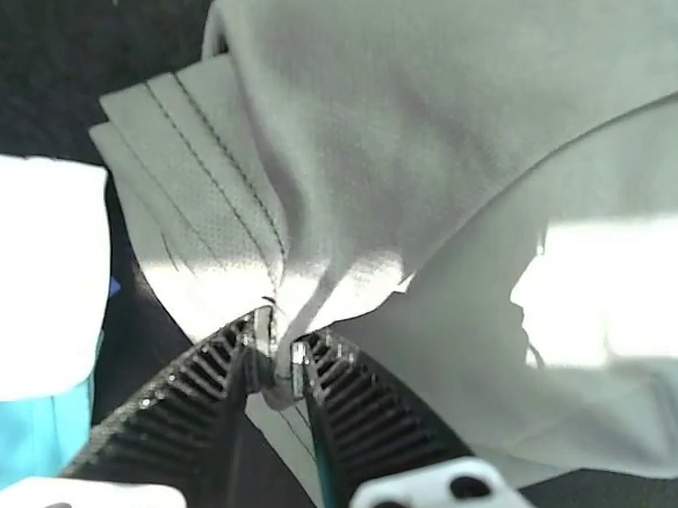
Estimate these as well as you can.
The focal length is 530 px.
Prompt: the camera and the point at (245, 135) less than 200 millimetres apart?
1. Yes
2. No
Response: 1

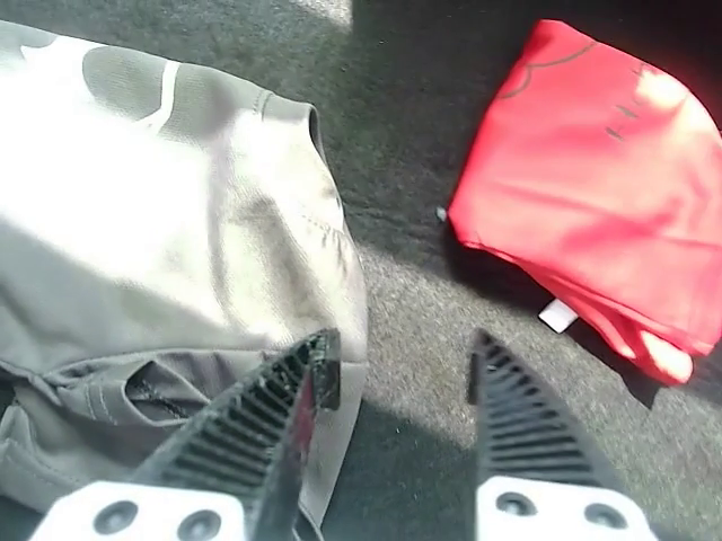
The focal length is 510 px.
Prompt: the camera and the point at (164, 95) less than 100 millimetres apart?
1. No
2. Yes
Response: 1

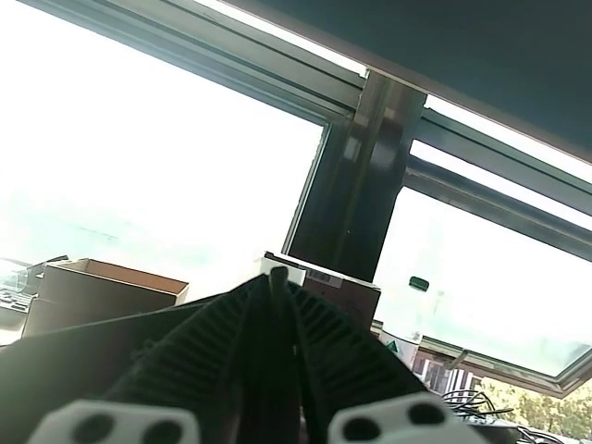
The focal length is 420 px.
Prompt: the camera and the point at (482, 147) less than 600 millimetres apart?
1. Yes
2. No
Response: 2

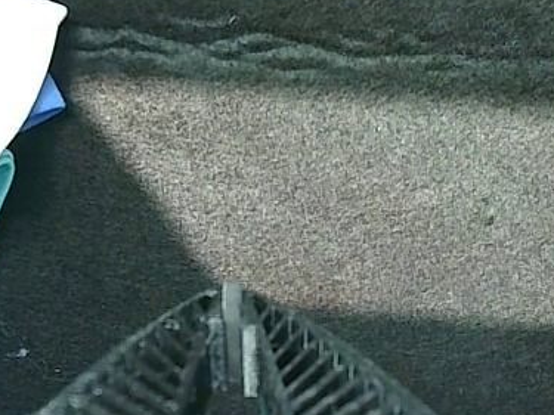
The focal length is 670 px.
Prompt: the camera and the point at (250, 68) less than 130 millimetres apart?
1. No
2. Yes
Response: 1

